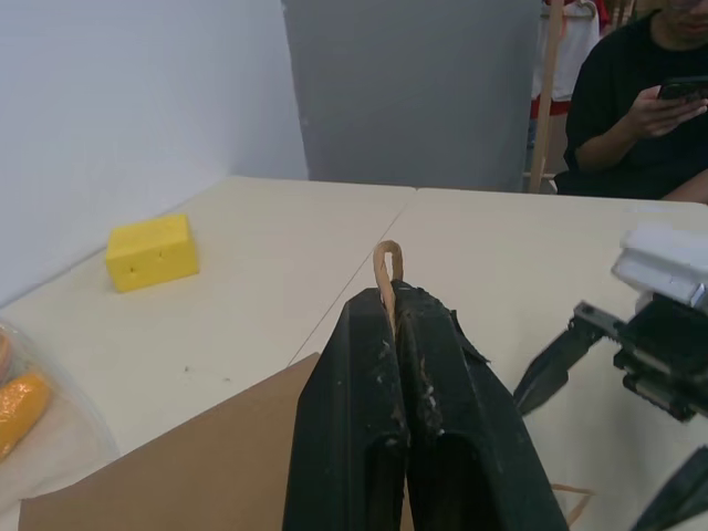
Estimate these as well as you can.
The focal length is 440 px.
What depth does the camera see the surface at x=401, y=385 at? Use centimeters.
Estimated at 6.8 centimeters.
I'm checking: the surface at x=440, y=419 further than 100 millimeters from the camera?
no
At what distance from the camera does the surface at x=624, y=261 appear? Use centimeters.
That's 18.2 centimeters.
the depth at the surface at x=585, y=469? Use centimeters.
Depth: 27.4 centimeters.
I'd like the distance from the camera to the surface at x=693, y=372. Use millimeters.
Maybe 177 millimeters.
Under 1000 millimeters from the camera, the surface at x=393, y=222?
yes
